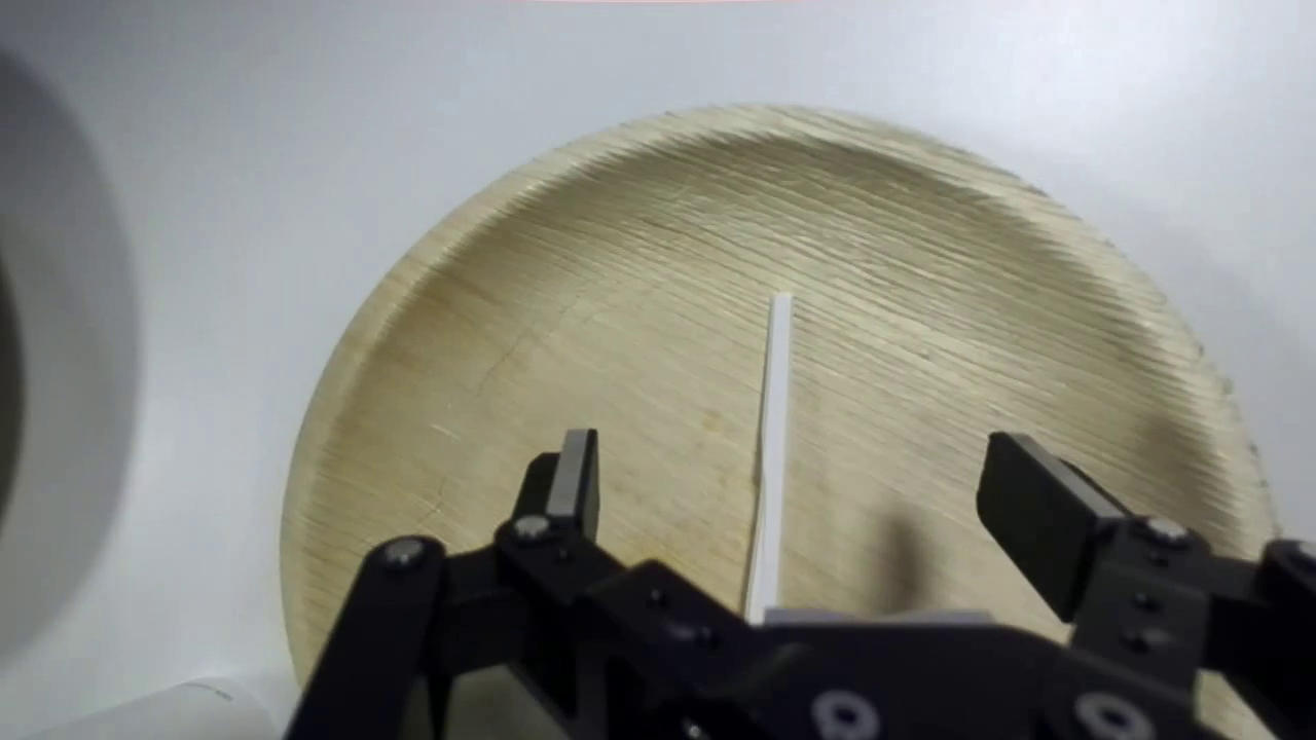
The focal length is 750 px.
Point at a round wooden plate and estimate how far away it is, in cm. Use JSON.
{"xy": [563, 315], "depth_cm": 21.7}
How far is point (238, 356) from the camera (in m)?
0.250
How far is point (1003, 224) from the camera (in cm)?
18.5
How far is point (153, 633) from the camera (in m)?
0.253
